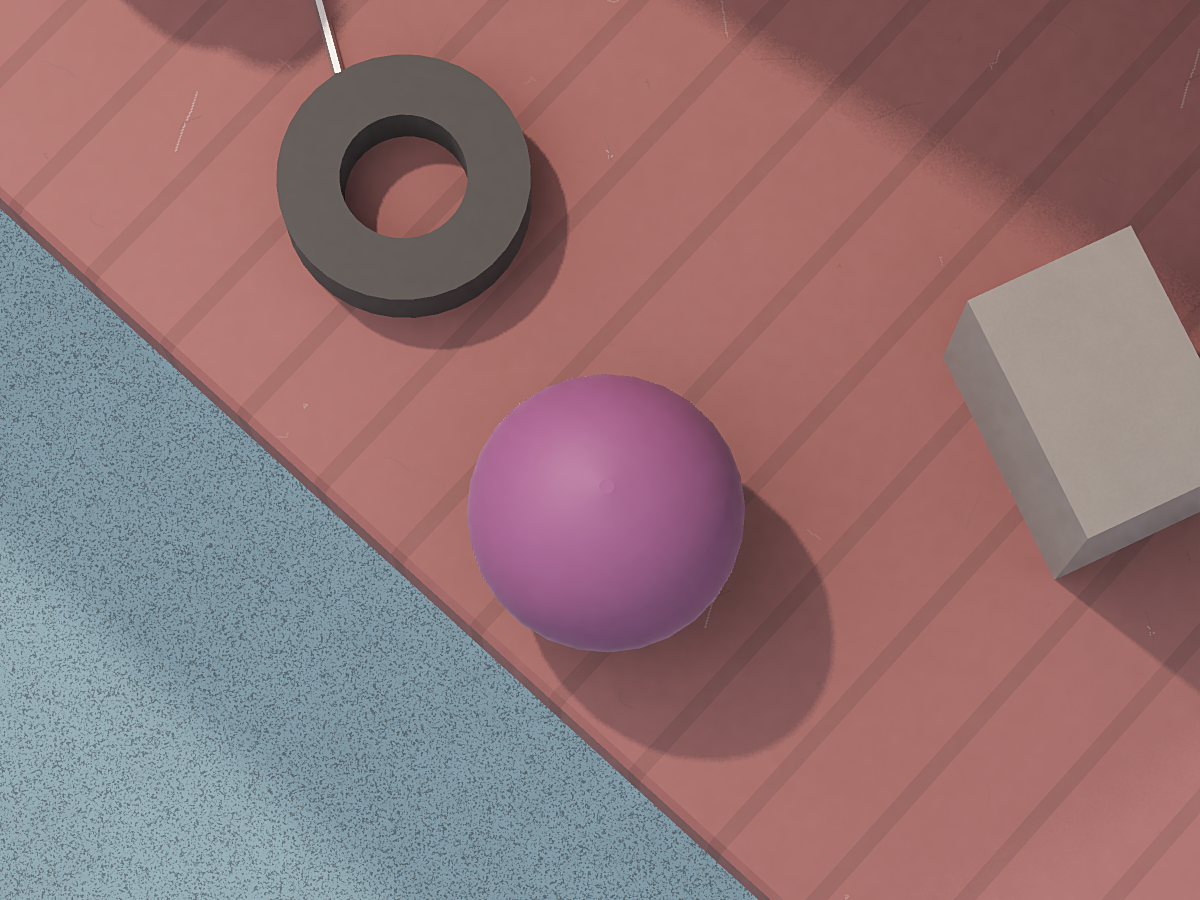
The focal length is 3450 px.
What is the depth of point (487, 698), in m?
1.729
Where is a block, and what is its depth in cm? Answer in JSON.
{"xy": [1085, 399], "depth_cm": 80.8}
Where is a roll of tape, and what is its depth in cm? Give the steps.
Location: (375, 118)
Edge pixels: (364, 61), (448, 310)
Apparent size = sqrt((448 - 364)**2 + (310 - 61)**2) = 263 px
True size ~ 6.6 cm
Distance = focal length * true size / apparent size = 3450 * 6.6 / 263 = 86.6 cm
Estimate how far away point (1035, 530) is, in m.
0.855
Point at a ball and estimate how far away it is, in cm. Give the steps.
Location: (606, 512)
Edge pixels: (469, 531), (742, 494)
Apparent size = sqrt((742 - 469)**2 + (531 - 494)**2) = 275 px
True size ~ 6.5 cm
Distance = focal length * true size / apparent size = 3450 * 6.5 / 275 = 81.5 cm
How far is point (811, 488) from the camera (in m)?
0.864
